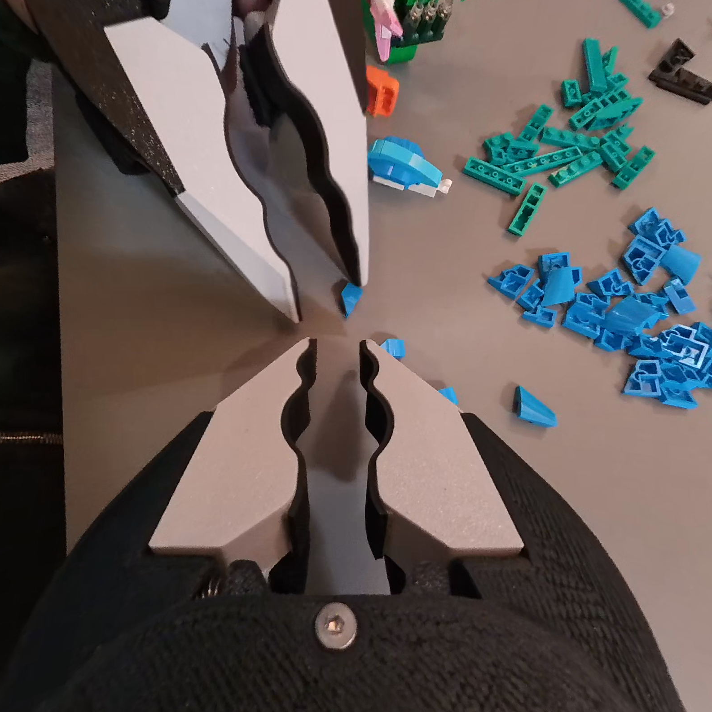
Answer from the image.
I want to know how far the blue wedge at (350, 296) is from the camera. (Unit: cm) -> About 16.8 cm from the camera.
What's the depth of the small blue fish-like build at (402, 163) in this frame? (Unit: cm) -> About 18.1 cm from the camera.
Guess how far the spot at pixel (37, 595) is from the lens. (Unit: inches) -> I'd say 4.9 in.
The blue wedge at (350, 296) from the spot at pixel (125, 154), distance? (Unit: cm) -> Approximately 9.7 cm.
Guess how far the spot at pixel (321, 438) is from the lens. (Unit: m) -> Roughly 0.151 m from the viewpoint.
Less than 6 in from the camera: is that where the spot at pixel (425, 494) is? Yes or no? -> yes
